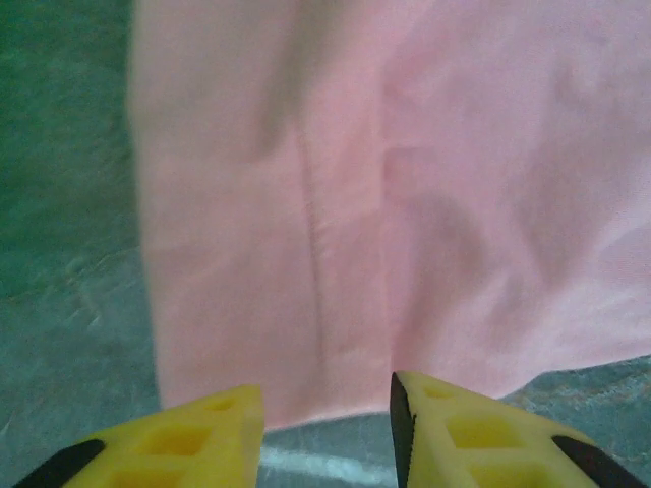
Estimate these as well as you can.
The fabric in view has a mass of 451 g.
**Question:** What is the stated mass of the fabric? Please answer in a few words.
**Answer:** 451 g

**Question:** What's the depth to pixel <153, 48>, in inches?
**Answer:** 4.6

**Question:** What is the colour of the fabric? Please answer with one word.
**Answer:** Pink

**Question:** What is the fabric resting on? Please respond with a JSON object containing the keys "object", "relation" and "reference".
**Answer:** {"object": "fabric", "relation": "on", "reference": "greenish-grey surface"}

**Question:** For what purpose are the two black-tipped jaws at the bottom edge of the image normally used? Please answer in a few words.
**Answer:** Gripping and holding objects

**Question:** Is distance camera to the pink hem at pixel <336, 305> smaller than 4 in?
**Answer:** No

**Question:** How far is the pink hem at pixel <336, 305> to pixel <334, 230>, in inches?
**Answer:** 1.0

